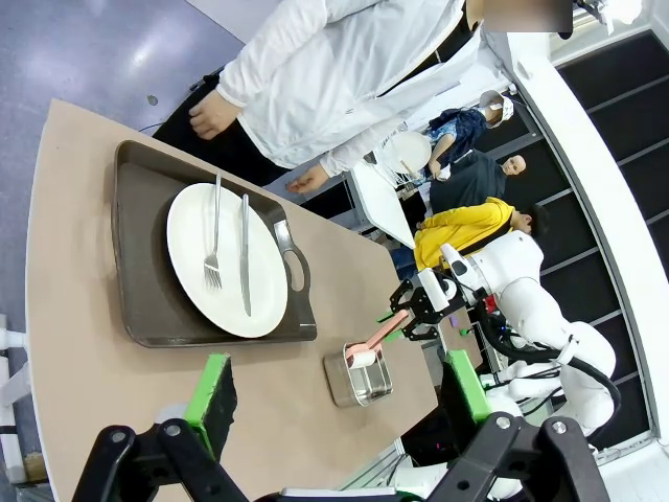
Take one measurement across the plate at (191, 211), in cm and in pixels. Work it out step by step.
Actual size ~ 25.1 cm
Edge pixels: (189, 186), (264, 335)
Size in the image = sqrt((264 - 189)**2 + (335 - 186)**2) = 167 px
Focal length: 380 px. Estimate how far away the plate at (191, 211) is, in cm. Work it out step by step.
Depth = focal length * actual size / size in the image = 380 * 25.1 / 167 = 57.1 cm
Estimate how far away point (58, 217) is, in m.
0.349
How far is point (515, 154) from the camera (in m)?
3.677
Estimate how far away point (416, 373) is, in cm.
110.7
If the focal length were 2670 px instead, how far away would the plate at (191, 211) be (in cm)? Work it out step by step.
Depth = focal length * actual size / size in the image = 2670 * 25.1 / 167 = 401.3 cm
